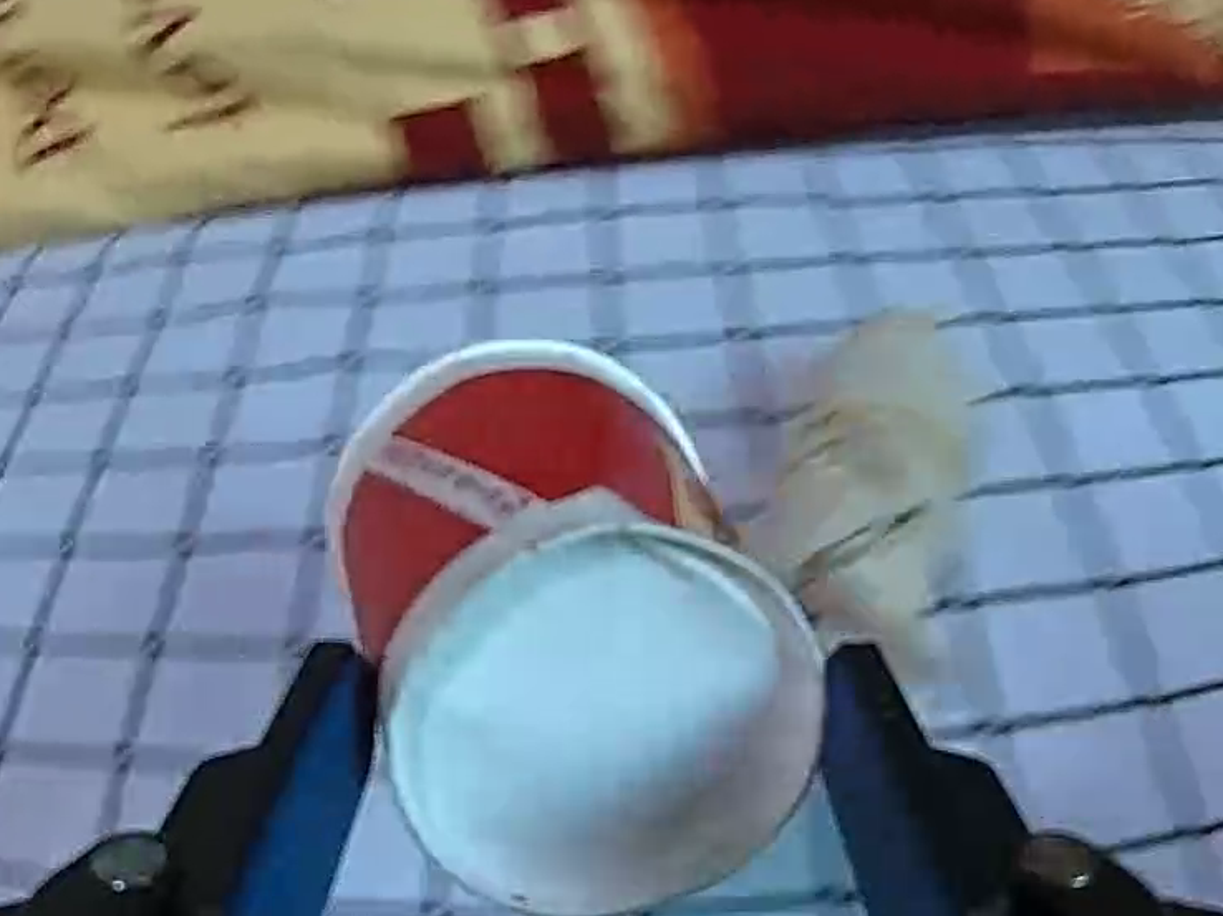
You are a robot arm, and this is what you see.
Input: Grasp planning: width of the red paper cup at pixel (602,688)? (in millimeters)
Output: Approximately 44 millimeters.
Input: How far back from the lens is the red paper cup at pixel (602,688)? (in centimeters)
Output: About 11.1 centimeters from the camera.
